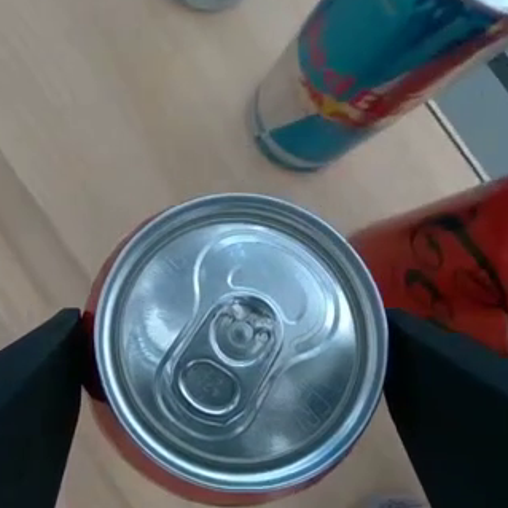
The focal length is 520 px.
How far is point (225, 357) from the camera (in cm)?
9.6
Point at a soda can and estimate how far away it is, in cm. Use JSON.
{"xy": [233, 317], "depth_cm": 9.8}
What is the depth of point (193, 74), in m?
0.253
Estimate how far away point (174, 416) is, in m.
0.092
